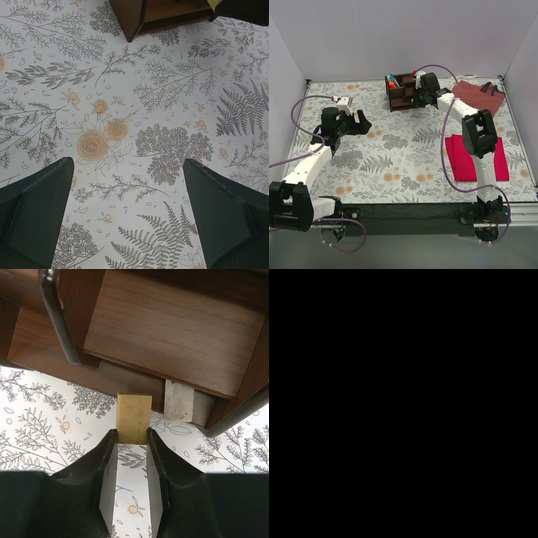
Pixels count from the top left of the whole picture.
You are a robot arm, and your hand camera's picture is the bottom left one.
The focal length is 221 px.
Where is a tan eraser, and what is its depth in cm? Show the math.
Pixel: (134, 413)
Endpoints: (132, 443), (134, 394)
Apparent span = sqrt((134 - 132)^2 + (443 - 394)^2) = 49 px
Real span ≈ 3.2 cm
Depth = focal length * real span / apparent span = 221 * 3.2 / 49 = 14.4 cm
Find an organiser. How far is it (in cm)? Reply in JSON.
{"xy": [173, 336], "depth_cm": 12.4}
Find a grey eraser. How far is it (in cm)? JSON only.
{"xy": [178, 401], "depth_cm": 15.4}
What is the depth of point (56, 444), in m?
0.224
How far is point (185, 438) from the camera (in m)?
0.211
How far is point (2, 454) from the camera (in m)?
0.231
